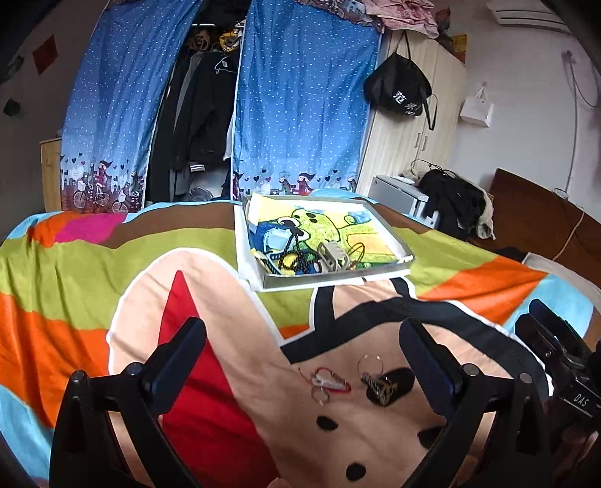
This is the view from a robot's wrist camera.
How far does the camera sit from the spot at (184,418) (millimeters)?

Approx. 192mm.

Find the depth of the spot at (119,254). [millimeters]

Approx. 352mm.

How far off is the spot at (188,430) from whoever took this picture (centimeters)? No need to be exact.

Approx. 18cm.

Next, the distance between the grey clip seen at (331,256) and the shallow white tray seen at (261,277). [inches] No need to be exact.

Approx. 5in.

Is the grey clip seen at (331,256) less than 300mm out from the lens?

No.

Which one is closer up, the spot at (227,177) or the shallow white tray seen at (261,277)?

The shallow white tray seen at (261,277).

